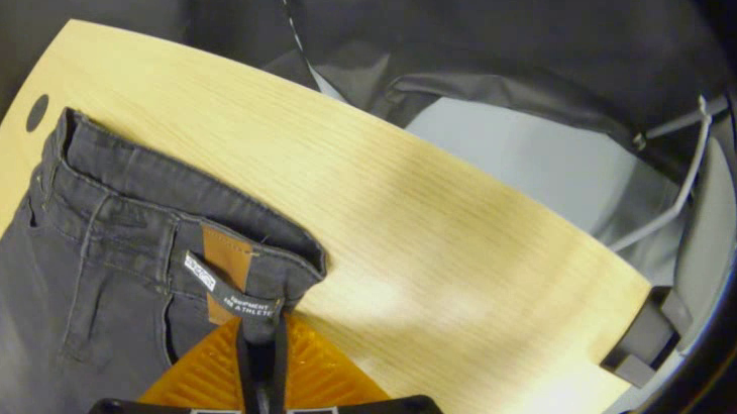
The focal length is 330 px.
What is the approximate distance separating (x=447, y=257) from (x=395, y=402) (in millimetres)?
85

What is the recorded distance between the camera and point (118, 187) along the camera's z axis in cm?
15.9

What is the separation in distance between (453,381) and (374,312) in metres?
0.060

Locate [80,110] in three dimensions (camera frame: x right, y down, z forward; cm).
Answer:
(-26.3, -10.5, 20.4)

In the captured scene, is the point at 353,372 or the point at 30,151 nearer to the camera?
the point at 353,372

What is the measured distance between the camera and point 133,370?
140 mm

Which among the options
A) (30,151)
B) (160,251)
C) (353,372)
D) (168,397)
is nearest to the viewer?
(168,397)

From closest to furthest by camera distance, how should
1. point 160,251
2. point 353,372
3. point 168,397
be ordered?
1. point 168,397
2. point 353,372
3. point 160,251

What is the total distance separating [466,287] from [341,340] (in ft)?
0.214

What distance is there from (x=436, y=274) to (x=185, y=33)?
58.6 centimetres

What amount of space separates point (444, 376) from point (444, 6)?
0.770m

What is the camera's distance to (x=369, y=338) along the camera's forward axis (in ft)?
0.479

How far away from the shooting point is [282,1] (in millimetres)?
623

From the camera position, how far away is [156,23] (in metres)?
0.377

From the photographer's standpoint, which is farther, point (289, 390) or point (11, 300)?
point (11, 300)

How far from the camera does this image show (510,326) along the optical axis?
139mm

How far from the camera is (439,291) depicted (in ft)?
0.483

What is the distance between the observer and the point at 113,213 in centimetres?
15.2

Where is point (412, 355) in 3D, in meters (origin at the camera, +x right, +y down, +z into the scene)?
(0.027, 0.079, 0.142)

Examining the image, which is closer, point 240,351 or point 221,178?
point 240,351

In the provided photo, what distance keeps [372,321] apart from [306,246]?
52 millimetres

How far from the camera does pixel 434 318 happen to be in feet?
0.476

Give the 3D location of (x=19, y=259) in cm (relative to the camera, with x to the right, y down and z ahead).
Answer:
(-31.0, 6.6, 16.6)
